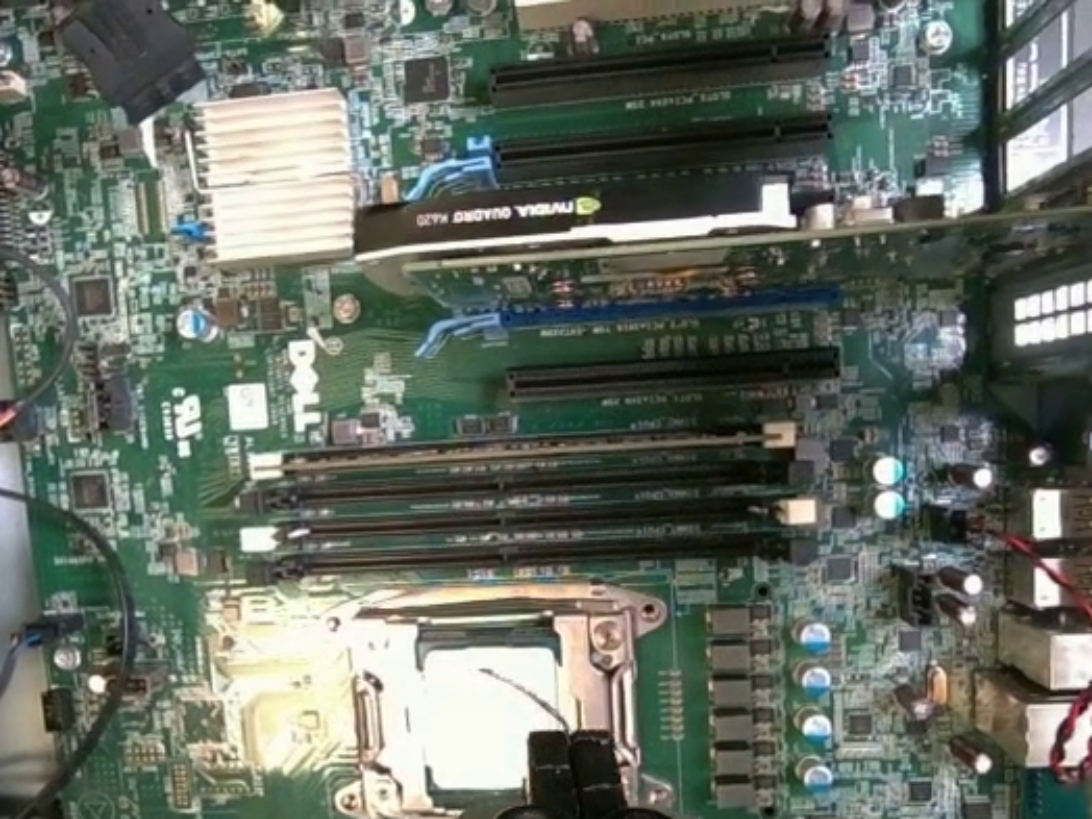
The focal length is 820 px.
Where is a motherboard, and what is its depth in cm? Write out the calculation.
Location: (451, 480)
Edge pixels: (26, 470), (996, 427)
Size in pixels = sqrt((996 - 26)^2 + (470 - 427)^2) = 971 px
Real size: about 28.7 cm
Distance = focal length * real size / size in pixels = 820 * 28.7 / 971 = 24.2 cm
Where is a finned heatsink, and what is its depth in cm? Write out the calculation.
Location: (276, 151)
Edge pixels: (268, 97), (284, 261)
Size in pixels = sqrt((284 - 268)^2 + (261 - 97)^2) = 165 px
Real size: about 4.6 cm
Distance = focal length * real size / size in pixels = 820 * 4.6 / 165 = 22.9 cm
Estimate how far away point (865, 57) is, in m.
0.217
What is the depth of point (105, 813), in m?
0.264
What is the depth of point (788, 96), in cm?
22.1
